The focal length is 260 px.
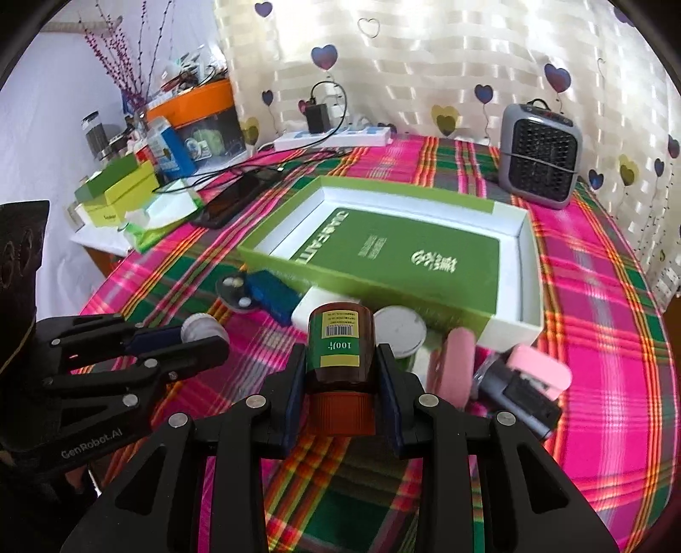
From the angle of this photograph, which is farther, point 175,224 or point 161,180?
point 161,180

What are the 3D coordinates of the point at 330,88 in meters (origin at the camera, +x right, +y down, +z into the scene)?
(-0.019, -0.457, 0.483)

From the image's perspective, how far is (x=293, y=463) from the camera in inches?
4.93

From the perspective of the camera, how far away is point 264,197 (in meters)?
0.360

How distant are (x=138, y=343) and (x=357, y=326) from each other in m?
0.125

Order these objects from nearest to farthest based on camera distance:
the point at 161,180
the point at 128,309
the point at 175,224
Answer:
the point at 128,309 → the point at 175,224 → the point at 161,180

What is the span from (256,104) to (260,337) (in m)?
0.593

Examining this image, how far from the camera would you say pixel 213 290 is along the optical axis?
23.5 cm

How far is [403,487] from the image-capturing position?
10.8 centimetres

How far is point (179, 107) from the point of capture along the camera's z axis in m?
0.424

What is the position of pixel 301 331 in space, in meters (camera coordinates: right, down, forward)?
(-0.028, 0.034, 0.191)

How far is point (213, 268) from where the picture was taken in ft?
0.854

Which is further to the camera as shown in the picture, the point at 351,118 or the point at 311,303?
the point at 351,118

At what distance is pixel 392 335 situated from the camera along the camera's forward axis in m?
0.144

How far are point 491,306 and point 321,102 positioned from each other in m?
0.590

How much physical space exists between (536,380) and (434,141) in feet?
1.685

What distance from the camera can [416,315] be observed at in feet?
0.496

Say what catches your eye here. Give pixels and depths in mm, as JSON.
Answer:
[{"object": "amber pill bottle", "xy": [340, 345], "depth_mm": 100}, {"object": "pink-and-grey stapler", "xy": [540, 365], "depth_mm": 118}, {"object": "white-lidded green tub", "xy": [400, 329], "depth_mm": 146}, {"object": "green printed panel", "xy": [404, 251], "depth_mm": 232}]
